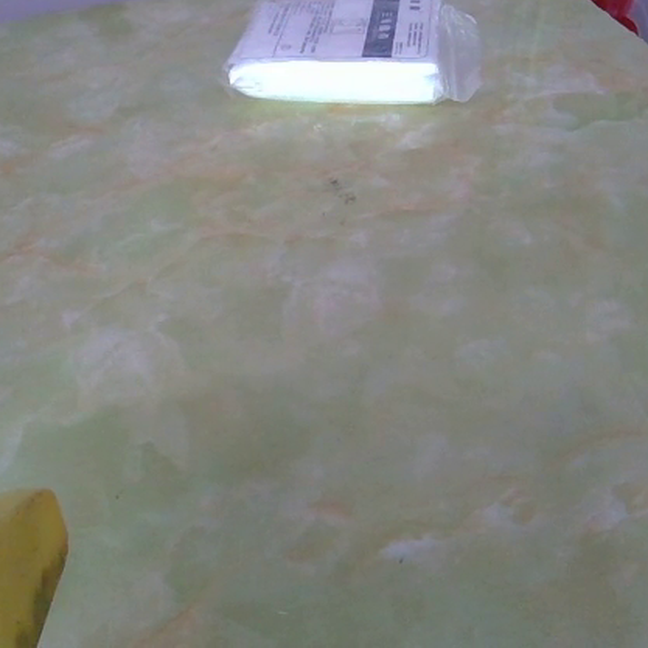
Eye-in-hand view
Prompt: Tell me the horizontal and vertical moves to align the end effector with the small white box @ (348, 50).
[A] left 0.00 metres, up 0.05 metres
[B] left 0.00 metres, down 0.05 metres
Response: A

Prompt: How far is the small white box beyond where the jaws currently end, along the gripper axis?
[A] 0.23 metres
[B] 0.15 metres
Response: A

